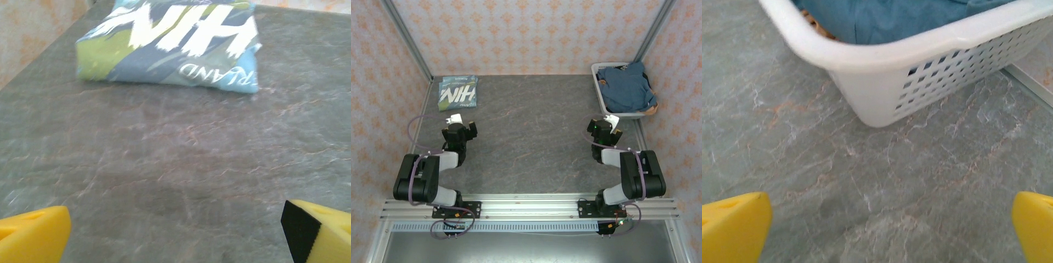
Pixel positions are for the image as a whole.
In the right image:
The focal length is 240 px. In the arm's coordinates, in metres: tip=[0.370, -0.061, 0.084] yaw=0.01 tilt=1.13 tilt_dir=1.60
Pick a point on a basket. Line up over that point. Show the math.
Basket: pixel (876, 47)
Where the gripper would land: (895, 241)
Gap right in the picture ≈ -0.005 m
Gap up in the picture ≈ 0.048 m
Picture right, in the arm's axes = (cos(yaw), sin(yaw)) = (cos(0.01), sin(0.01)) = (1.000, 0.010)
Picture up, in the arm's axes = (-sin(yaw), cos(yaw)) = (-0.010, 1.000)
Move = gap right × picture right + gap up × picture up = -0.005 × (1.000, 0.010) + 0.048 × (-0.010, 1.000) = (-0.005, 0.048) m
Target = tip + move = (0.370, -0.061) + (-0.005, 0.048) = (0.365, -0.013) m
Distance to move = √((-0.005)² + 0.048²) = 0.048 m
Already lined up (within 0.02 m)? 0.048 ≥ 0.02, so no
